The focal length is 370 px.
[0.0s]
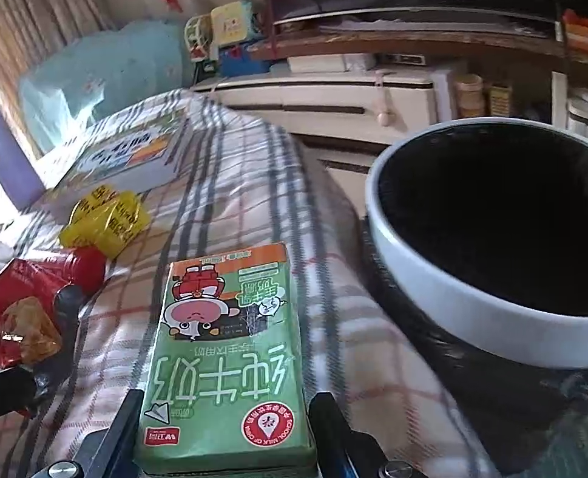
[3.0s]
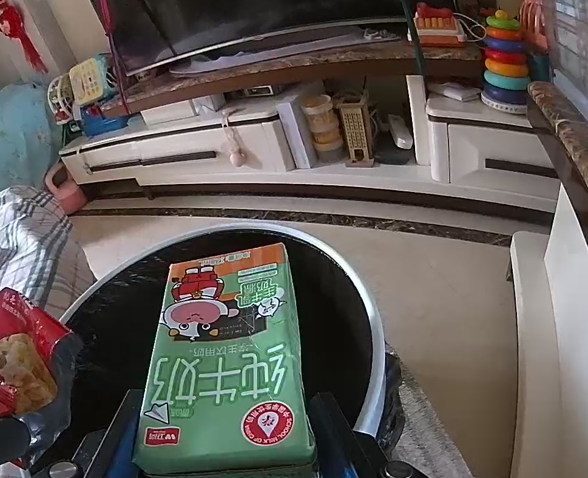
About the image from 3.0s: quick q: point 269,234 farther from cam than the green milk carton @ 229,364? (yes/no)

Yes

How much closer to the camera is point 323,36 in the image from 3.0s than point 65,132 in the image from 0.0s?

63.0 centimetres

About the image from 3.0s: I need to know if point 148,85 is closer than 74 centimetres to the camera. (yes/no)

No

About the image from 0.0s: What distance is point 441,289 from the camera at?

14.5 centimetres

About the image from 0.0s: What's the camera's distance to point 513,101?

93.3 centimetres

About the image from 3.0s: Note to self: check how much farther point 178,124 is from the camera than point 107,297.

95.2 centimetres

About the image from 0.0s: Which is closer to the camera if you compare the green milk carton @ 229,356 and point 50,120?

The green milk carton @ 229,356

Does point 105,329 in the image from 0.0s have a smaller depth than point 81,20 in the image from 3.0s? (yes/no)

Yes

